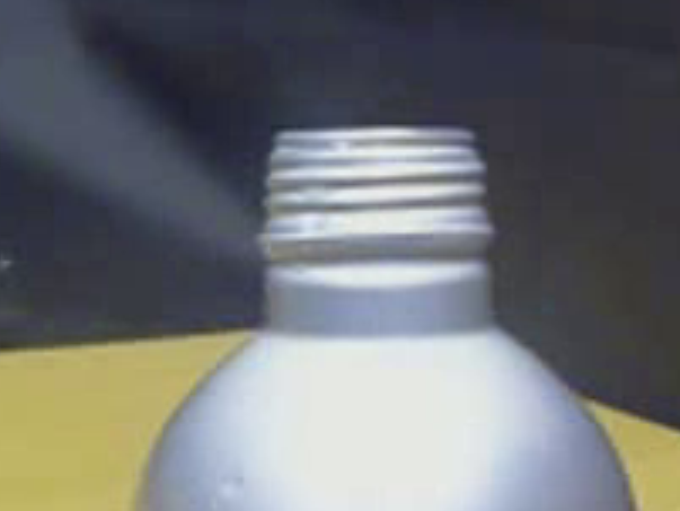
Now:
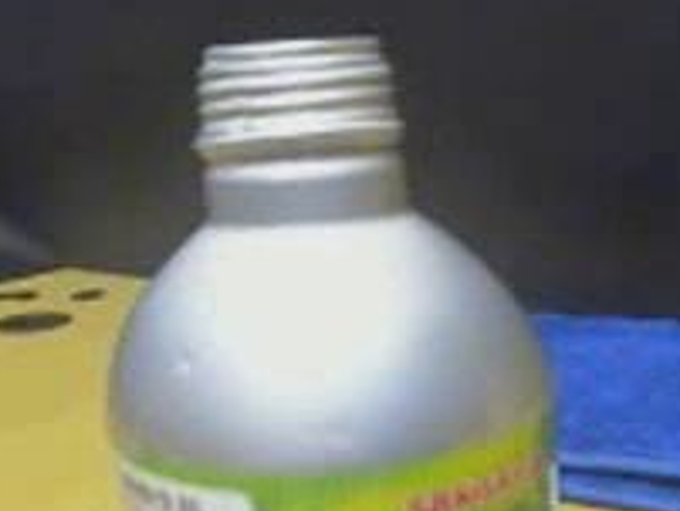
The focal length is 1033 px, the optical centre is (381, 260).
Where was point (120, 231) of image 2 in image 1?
hidden
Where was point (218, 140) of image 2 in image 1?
moved
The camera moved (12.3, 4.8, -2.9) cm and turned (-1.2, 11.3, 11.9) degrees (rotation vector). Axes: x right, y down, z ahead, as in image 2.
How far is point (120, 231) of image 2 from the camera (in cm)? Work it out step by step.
Match in image 1: hidden, so can't triangulate
Depth by eye ≈ 74.8 cm
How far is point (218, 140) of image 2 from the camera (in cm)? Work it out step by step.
Match in image 1: it moved, so can't triangulate
Depth by eye ≈ 13.7 cm
